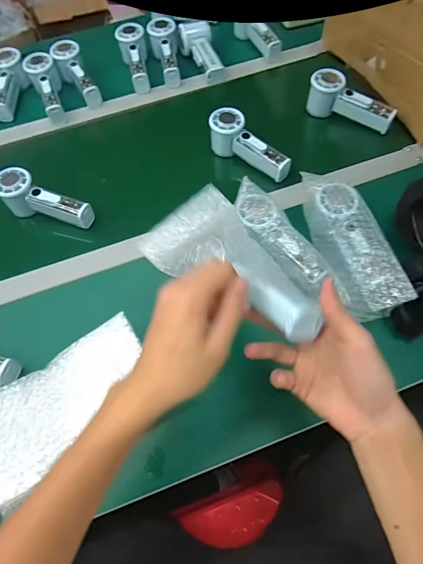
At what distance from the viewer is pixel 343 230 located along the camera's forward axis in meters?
0.475

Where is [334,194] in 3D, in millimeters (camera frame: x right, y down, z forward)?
(166, -118, 492)

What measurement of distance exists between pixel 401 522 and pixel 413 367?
0.685 ft

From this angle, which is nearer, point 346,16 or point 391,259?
point 391,259

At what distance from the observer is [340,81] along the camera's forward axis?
612mm

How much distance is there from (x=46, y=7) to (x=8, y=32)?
0.436 m

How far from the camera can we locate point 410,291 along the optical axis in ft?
1.371

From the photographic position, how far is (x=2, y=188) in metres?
0.549

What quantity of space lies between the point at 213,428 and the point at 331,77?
0.585 m

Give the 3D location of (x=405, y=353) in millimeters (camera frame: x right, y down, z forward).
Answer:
(244, 89, 456)

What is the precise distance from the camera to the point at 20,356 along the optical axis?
48.6 centimetres

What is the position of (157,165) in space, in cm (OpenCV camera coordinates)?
(-11.4, -24.7, 77.2)

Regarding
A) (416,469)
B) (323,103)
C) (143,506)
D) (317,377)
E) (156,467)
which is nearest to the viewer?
(416,469)

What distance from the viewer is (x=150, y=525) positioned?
0.472 meters

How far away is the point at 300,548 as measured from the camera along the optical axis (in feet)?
1.388

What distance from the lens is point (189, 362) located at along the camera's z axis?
276 millimetres

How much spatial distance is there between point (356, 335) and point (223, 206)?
229 mm

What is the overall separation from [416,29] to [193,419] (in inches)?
24.98

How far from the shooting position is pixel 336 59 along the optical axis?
0.750 m

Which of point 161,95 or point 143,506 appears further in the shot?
point 161,95

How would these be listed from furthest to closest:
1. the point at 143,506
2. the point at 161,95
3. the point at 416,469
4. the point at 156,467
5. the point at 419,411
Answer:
the point at 161,95
the point at 419,411
the point at 143,506
the point at 156,467
the point at 416,469

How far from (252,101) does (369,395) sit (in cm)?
90.6

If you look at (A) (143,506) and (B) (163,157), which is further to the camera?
(B) (163,157)
